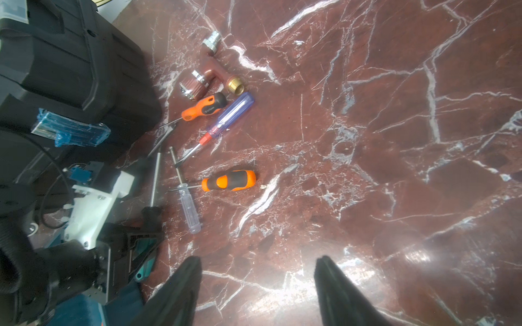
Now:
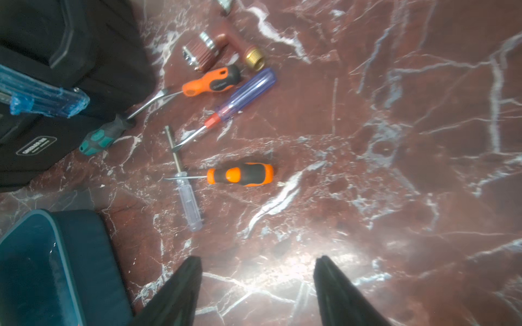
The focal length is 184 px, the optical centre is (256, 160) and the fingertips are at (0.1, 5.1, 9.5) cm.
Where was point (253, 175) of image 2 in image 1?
[238, 180]
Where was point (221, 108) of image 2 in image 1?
[211, 128]
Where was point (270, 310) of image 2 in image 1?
[260, 301]
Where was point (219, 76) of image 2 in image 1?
[208, 102]
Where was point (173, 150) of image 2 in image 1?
[176, 166]
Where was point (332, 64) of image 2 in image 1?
[297, 83]
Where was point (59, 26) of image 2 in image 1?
[89, 80]
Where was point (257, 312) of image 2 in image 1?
[250, 304]
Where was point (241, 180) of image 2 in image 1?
[228, 185]
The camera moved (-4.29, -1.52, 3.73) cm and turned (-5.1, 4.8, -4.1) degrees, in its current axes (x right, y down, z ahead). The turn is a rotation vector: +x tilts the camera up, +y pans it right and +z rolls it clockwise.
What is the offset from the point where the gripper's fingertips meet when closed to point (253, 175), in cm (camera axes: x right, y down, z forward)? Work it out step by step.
Match in image 1: (238, 180)
Lens distortion: small
Without the rotation = (238, 180) rotated by (5.1, -4.8, 4.1) degrees = (222, 162)
Disparity in x = 222 - 253 = -31 px
Pixels from centre = 222 - 256 = -34 px
Depth = (focal length * move right - pixels from centre * move ahead) / disparity = (184 * (-4.29) - (-34) * 3.73) / (-31) = (-789.36 - (-126.82)) / (-31) = -662.54 / (-31) = 21.4 cm
Right of the camera: about -0.3 cm
Down from the camera: about 1.5 cm
From the fingertips = (right, down, depth) - fingertips = (-0.3, 1.5, 21.4) - (0.1, 5.1, 9.5) = (-0.4, -3.6, 11.9) cm
Would the fingertips close on that exact spot? no
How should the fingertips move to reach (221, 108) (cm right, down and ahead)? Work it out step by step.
Match in image 1: (211, 128)
Lens distortion: small
Without the rotation = (211, 128) rotated by (5.1, -4.8, 4.1) degrees = (196, 106)
Disparity in x = 196 - 221 = -25 px
Pixels from centre = 196 - 256 = -60 px
Depth = (focal length * move right - pixels from centre * move ahead) / disparity = (184 * (-4.29) - (-60) * 3.73) / (-25) = (-789.36 - (-223.8)) / (-25) = -565.56 / (-25) = 22.6 cm
Right of the camera: about -4.4 cm
Down from the camera: about -6.0 cm
From the fingertips = (right, down, depth) - fingertips = (-4.4, -6.0, 22.6) - (0.1, 5.1, 9.5) = (-4.5, -11.1, 13.1) cm
Would the fingertips close on that exact spot? no
